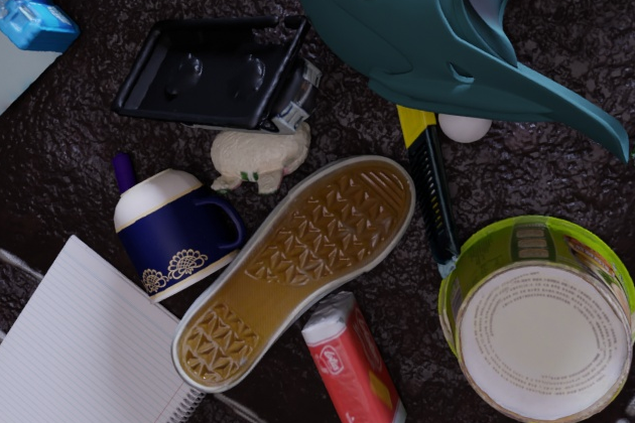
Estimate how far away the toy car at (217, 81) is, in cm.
71.3
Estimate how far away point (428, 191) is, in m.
0.707
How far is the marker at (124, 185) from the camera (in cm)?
80.4
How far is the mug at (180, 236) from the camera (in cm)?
75.2
